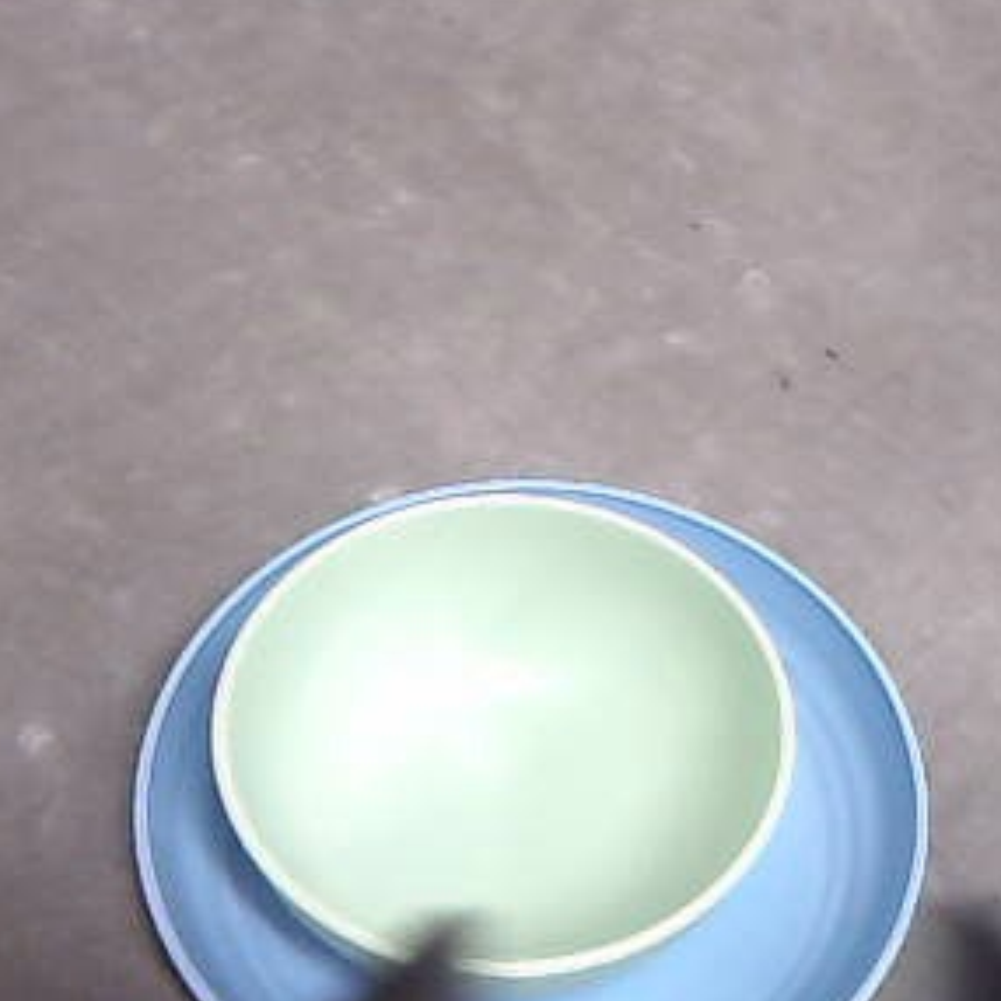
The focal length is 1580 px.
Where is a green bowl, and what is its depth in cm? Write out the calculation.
Location: (502, 708)
Endpoints: (215, 735), (792, 735)
Size in pixels = 792 - 215 = 577 px
Physical size ≈ 14.6 cm
Depth = focal length * physical size / size in pixels = 1580 * 14.6 / 577 = 40.0 cm
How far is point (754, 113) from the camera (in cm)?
65.1
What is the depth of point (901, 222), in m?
0.618
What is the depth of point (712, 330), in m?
0.560
